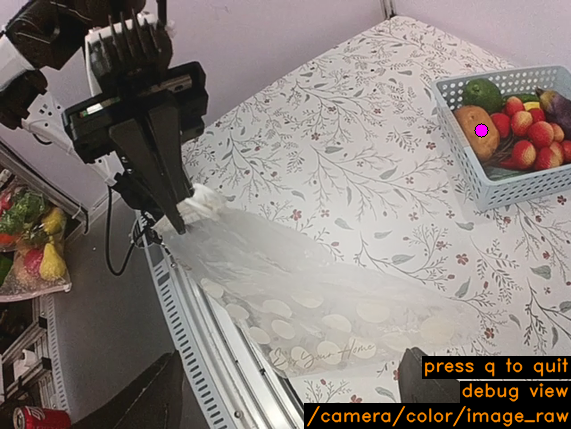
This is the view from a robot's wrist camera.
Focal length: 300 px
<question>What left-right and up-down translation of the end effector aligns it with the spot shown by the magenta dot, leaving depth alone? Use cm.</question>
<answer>right: 26.6 / up: 4.2</answer>
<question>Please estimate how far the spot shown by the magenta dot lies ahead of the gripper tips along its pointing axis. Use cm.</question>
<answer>29.9</answer>
